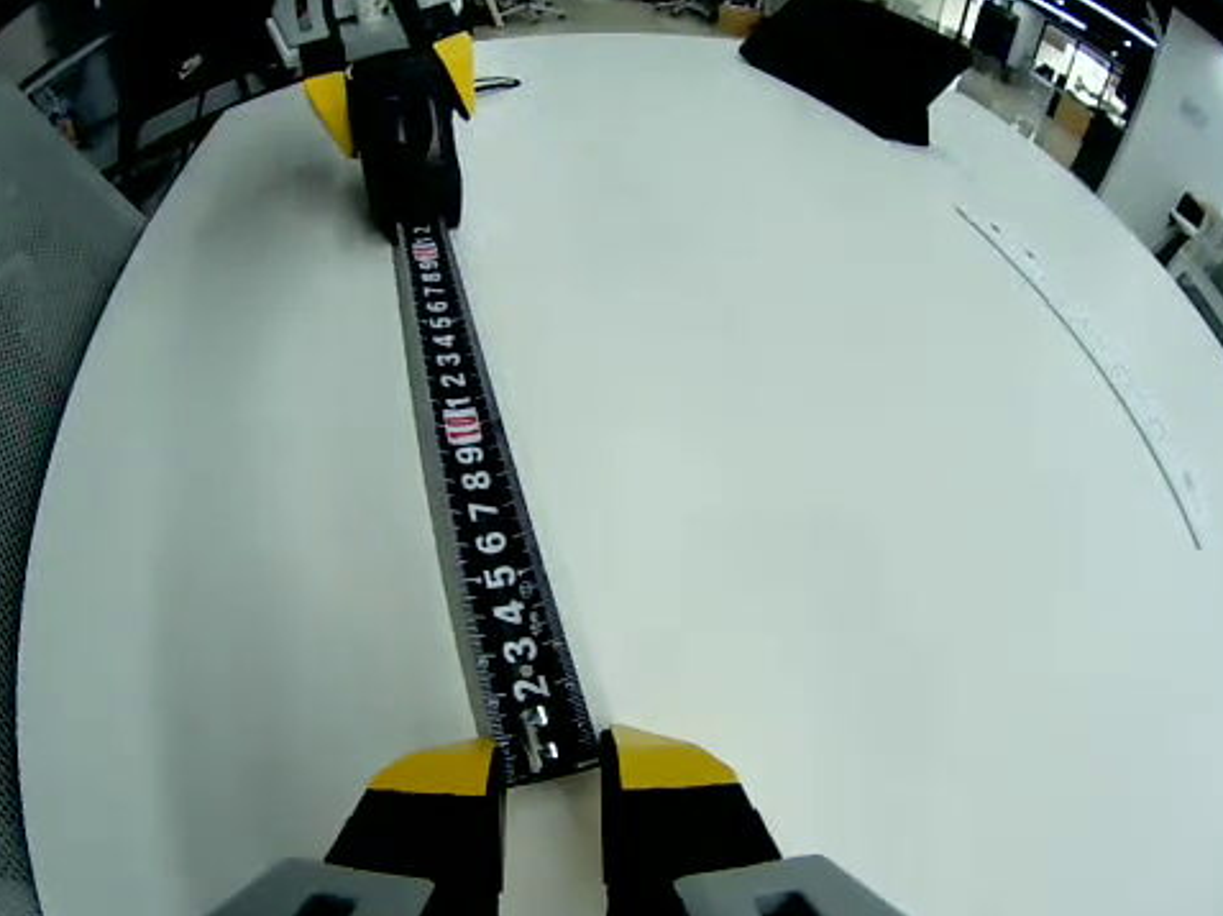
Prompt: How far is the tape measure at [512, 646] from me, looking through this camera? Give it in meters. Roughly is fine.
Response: roughly 0.13 m

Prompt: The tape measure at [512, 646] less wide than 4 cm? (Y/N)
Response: Y

